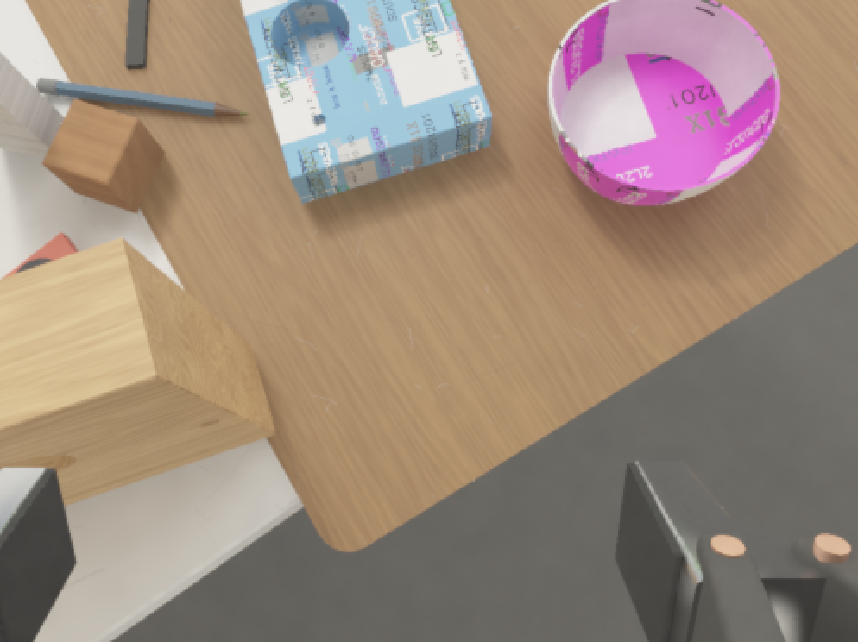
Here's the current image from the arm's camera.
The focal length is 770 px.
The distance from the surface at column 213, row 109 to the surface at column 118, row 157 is 2.3 inches.
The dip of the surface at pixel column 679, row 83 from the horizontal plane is 0°.
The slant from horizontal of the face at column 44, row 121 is 90°.
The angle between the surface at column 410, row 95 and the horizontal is 0°.
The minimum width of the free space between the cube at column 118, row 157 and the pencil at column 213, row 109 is 0.6 inches.
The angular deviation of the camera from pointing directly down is 15°.
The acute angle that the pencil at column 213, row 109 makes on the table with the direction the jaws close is 12°.
